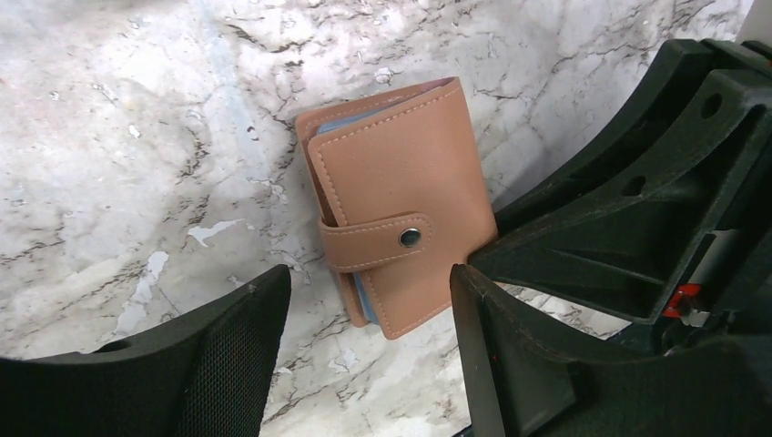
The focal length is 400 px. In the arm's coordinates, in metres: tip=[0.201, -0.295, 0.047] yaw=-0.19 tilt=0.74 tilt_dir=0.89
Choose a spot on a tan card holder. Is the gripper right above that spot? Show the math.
Tan card holder: pixel (406, 222)
Spot straight below the gripper: (355, 259)
Gap right in the image ≈ 0.023 m
Gap up in the image ≈ 0.014 m
Image right, in the arm's axes = (cos(yaw), sin(yaw)) = (cos(-0.19), sin(-0.19)) = (0.982, -0.189)
Image up, in the arm's axes = (-sin(yaw), cos(yaw)) = (0.189, 0.982)
Move = gap right × image right + gap up × image up = 0.023 × (0.982, -0.189) + 0.014 × (0.189, 0.982) = (0.025, 0.009) m
Goal = tip + move = (0.201, -0.295) + (0.025, 0.009) = (0.226, -0.286) m
Distance to move = √(0.025² + 0.009²) = 0.027 m
Lined up (within 0.02 m)? 0.027 ≥ 0.02, so no
